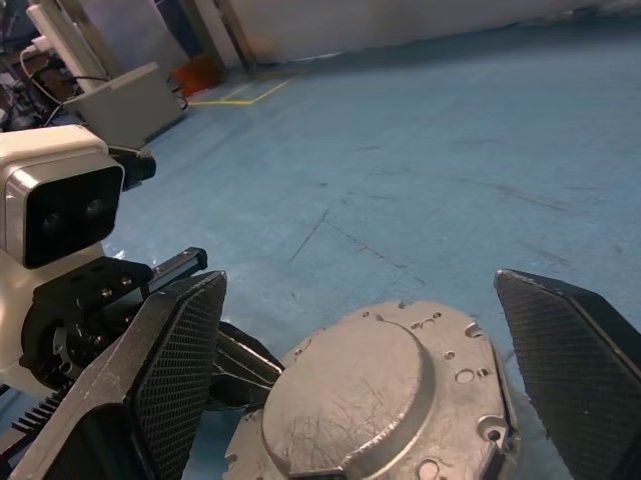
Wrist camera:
1. how much further back is the surface at (x=122, y=87) compared to the surface at (x=102, y=189)
Give it in inches.
around 22.8 in
2. how much further back is the surface at (x=424, y=193) compared to the lid seen at (x=345, y=396)
Give it in inches.
around 7.1 in
3. how much further back is the surface at (x=76, y=223) compared to the surface at (x=161, y=459)
Give it in inches.
around 3.5 in
4. how much further back is the surface at (x=109, y=279) compared to the surface at (x=597, y=455)
Give it in inches.
around 3.8 in
5. Tell me the distance from the viewpoint to the housing seen at (x=472, y=400). Give it in inches.
around 4.0 in
6. What is the direct line distance between the lid seen at (x=345, y=396) and the housing seen at (x=472, y=400)? Give it in inches.
around 1.3 in
